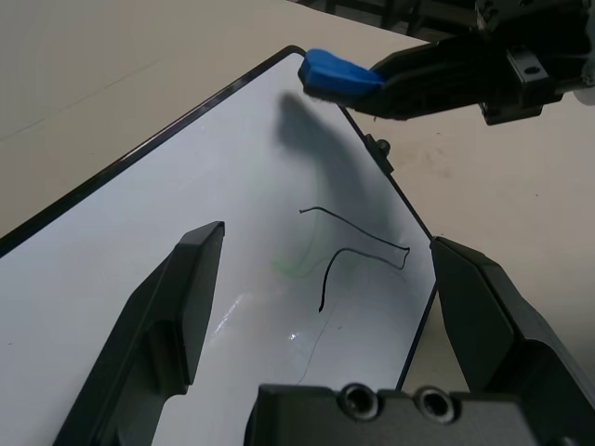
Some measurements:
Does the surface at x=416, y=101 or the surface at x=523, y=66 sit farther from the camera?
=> the surface at x=416, y=101
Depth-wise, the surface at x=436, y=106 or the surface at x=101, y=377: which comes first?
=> The surface at x=101, y=377 is the nearer one.
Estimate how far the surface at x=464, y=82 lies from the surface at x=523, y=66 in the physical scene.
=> Straight line: 2.8 cm.
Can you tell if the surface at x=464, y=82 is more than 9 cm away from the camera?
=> yes
